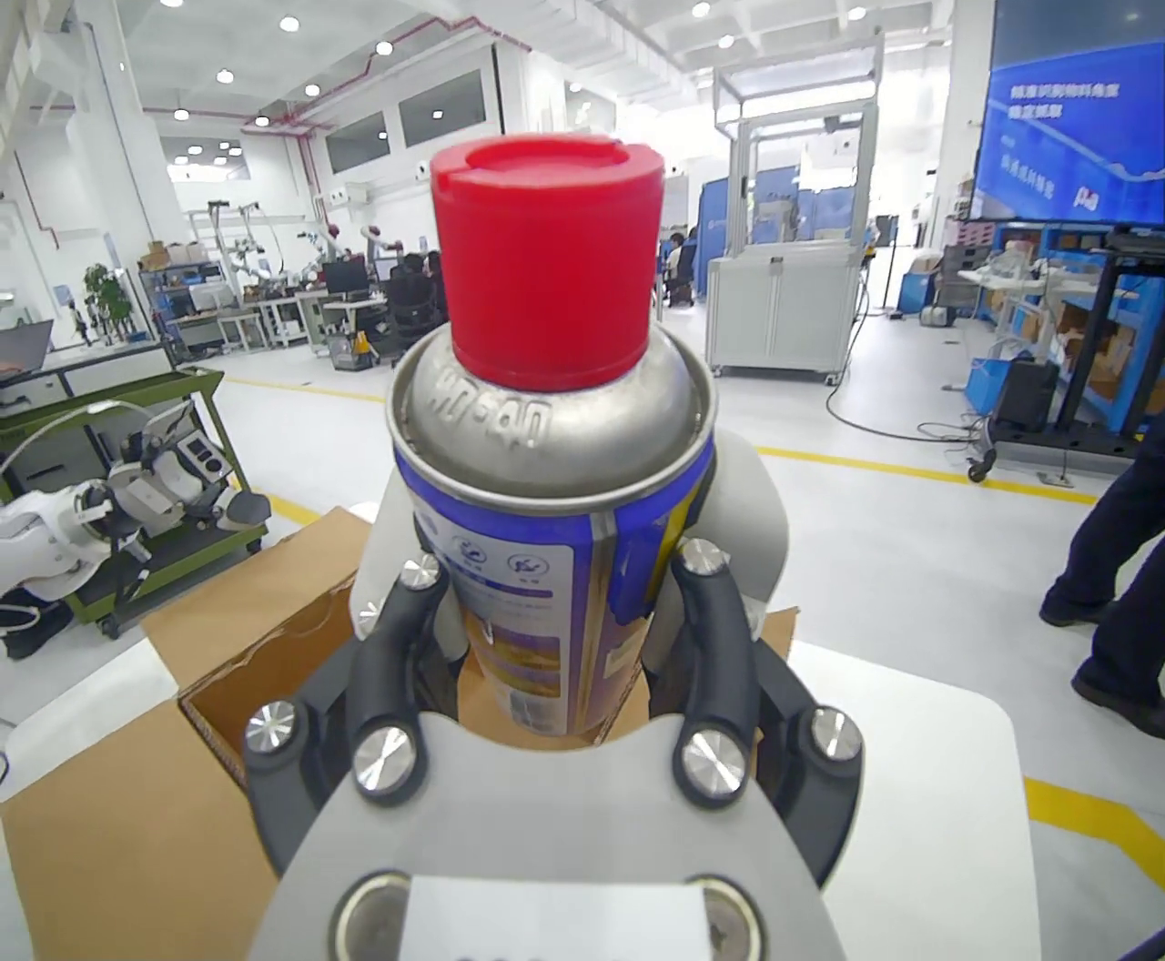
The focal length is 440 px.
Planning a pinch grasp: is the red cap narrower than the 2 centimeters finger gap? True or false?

false

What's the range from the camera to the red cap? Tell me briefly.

I'd say 6.0 centimeters.

